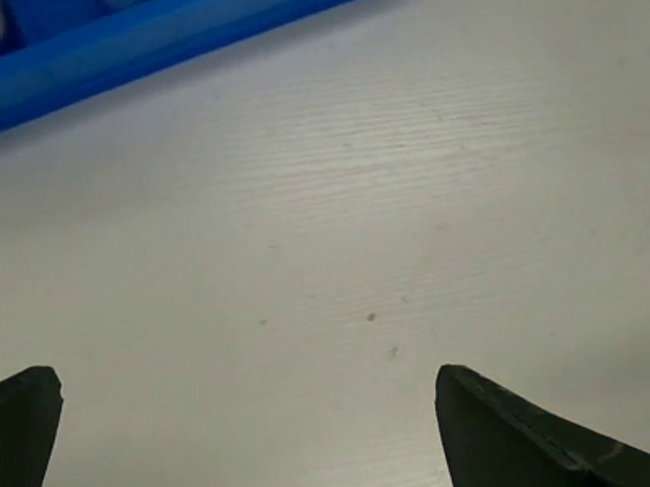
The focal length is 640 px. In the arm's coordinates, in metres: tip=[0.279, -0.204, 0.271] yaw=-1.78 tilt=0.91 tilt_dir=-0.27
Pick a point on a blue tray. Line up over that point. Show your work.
Blue tray: pixel (65, 49)
Spot straight below the gripper: (229, 342)
Error right in the picture ~ -0.082 m
Error up in the picture ~ 0.149 m
Picture right, in the arm's axes = (cos(yaw), sin(yaw)) = (cos(-1.78), sin(-1.78)) = (-0.208, -0.978)
Picture up, in the arm's axes = (-sin(yaw), cos(yaw)) = (0.978, -0.208)
Move = error right * picture right + error up * picture up = -0.082 * (-0.208, -0.978) + 0.149 * (0.978, -0.208) = (0.163, 0.049) m
New position = tip + move = (0.279, -0.204) + (0.163, 0.049) = (0.442, -0.155) m
Length of the move = sqrt(0.163**2 + 0.049**2) = 0.170 m
Lined up before the move (within 0.02 m)? 0.170 >= 0.02, so no
